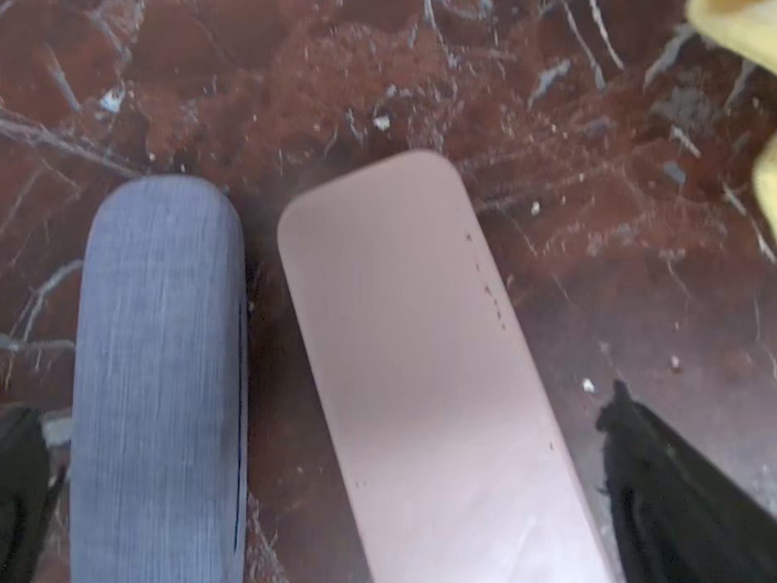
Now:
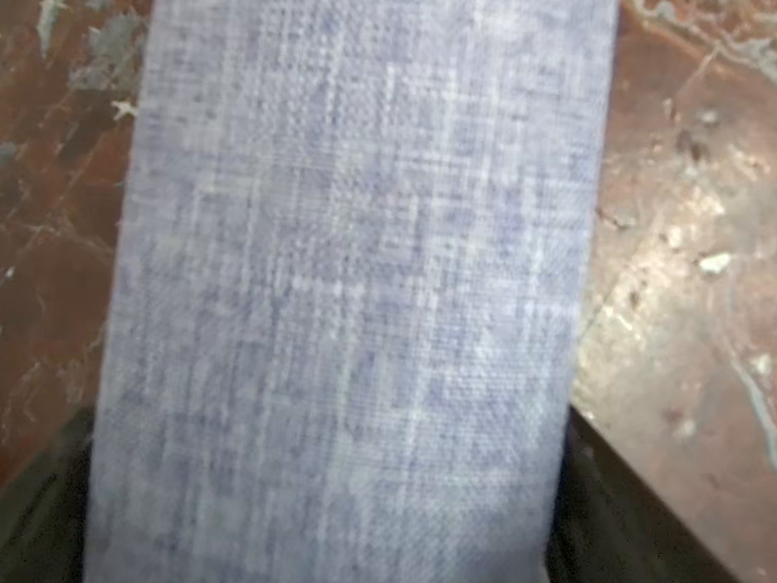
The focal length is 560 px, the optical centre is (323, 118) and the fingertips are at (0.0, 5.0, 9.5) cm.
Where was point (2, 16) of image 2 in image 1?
[628, 59]
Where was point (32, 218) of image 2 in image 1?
[604, 158]
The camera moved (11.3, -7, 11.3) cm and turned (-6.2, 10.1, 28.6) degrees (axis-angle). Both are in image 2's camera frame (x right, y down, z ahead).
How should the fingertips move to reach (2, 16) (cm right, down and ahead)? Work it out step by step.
Same point in image 1: (628, 59)
Lens distortion: small
With the camera's turn undone = (628, 59) rotated by (6.2, -10.1, -28.6) degrees = (445, -106)
Parallax in x = 445 - 2 = 443 px
Pixels from centre = 445 - 323 = 122 px
Depth = (focal length * move right - pixels from centre * move ahead) / parallax = (560 * 11.3 - 122 * 11.3) / 443 = (6328 - 1378.6) / 443 = 4949.4 / 443 = 11.2 cm
Right of the camera = (x - centre x) * depth / focal length = (2 - 323) * 11.2 / 560 = -6.4 cm
Down from the camera = (y - centre y) * depth / focal length = (16 - 118) * 11.2 / 560 = -2.0 cm
From the fingertips = (right, down, depth) - fingertips = (-6.4, -2.0, 11.2) - (0.0, 5.0, 9.5) = (-6.4, -7.0, 1.7) cm
Would the fingertips close on that exact spot? no
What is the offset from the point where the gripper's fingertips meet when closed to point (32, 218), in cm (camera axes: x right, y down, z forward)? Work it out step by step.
Same point in image 1: (604, 158)
Lens distortion: small
With the camera's turn undone = (604, 158) rotated by (6.2, -10.1, -28.6) degrees = (467, -9)
Parallax in x = 467 - 32 = 435 px
Pixels from centre = 467 - 323 = 144 px
Depth = (focal length * move right - pixels from centre * move ahead) / parallax = (560 * 11.3 - 144 * 11.3) / 435 = (6328 - 1627.2) / 435 = 4700.8 / 435 = 10.8 cm
Right of the camera = (x - centre x) * depth / focal length = (32 - 323) * 10.8 / 560 = -5.6 cm
Down from the camera = (y - centre y) * depth / focal length = (218 - 118) * 10.8 / 560 = 1.9 cm
From the fingertips = (right, down, depth) - fingertips = (-5.6, 1.9, 10.8) - (0.0, 5.0, 9.5) = (-5.6, -3.1, 1.3) cm
Would the fingertips close on that exact spot? no
